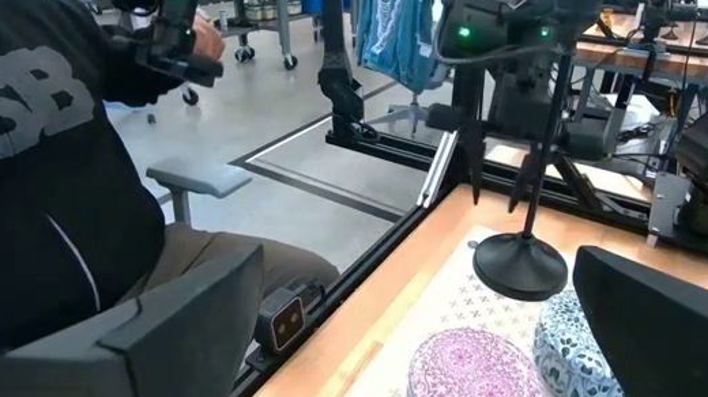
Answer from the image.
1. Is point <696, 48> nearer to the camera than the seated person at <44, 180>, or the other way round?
The seated person at <44, 180>
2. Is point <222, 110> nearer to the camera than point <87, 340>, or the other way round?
Point <87, 340>
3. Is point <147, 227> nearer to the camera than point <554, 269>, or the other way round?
Point <554, 269>
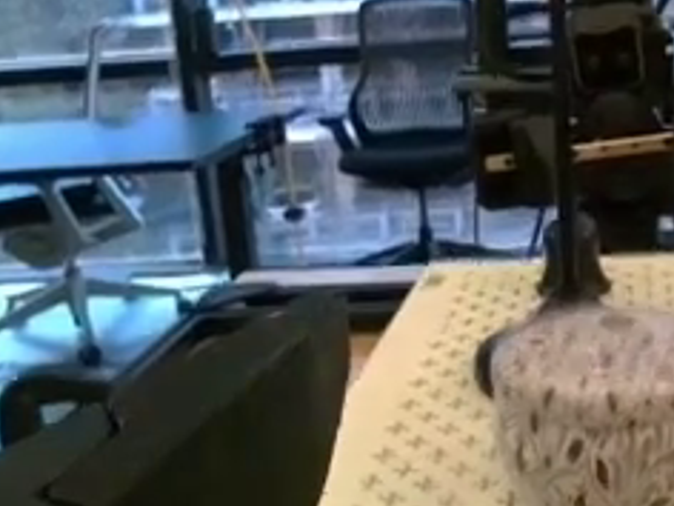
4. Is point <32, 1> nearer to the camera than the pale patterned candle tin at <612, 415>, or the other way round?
The pale patterned candle tin at <612, 415>
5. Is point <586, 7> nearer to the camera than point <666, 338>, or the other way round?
Point <666, 338>
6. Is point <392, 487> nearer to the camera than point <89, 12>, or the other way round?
Point <392, 487>
